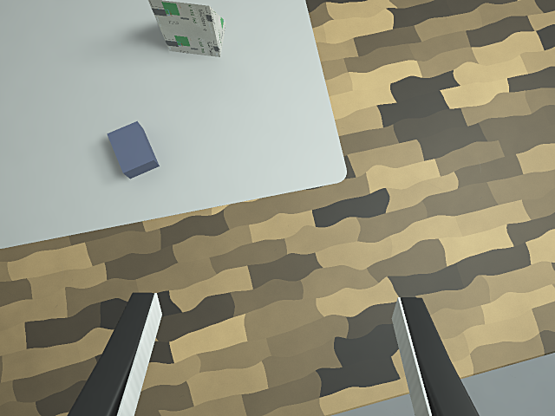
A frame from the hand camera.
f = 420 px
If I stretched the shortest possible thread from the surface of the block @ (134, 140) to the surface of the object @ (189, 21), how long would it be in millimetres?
91

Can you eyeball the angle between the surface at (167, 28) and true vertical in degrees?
0

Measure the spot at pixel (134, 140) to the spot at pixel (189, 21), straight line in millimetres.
124

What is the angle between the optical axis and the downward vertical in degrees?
11

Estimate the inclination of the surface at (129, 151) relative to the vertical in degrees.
90

